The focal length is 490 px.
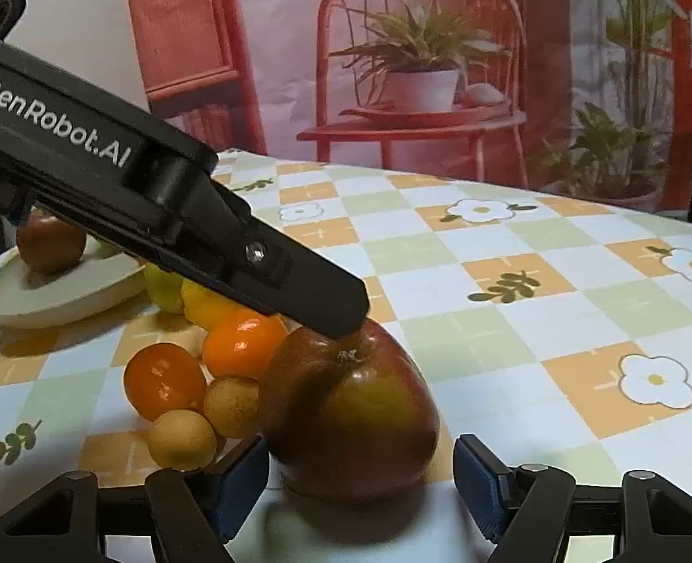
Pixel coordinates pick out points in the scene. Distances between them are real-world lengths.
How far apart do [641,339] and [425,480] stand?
0.461 feet

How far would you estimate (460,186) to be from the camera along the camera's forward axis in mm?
457

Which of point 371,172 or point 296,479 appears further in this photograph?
point 371,172

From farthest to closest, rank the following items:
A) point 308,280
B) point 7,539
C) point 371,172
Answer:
point 371,172 → point 308,280 → point 7,539

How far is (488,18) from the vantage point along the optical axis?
32.80 inches

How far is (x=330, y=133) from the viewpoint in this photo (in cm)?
92.8

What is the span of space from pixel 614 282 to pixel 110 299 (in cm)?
32.0

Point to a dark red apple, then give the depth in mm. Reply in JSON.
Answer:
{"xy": [50, 244], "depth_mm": 361}

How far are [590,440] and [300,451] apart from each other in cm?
11.8

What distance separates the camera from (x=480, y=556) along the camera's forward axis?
0.136m

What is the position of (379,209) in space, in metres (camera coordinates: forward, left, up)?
(0.418, -0.028, 0.062)

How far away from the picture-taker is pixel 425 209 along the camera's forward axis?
15.99 inches

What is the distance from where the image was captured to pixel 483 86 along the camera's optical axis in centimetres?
90.2

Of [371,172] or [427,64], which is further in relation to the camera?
[427,64]

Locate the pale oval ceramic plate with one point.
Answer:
[55, 301]

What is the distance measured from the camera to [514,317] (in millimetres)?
253

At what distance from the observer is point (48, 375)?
0.844ft

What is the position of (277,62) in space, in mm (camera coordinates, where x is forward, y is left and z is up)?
(849, 129, 409)

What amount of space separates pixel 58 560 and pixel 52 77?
77mm
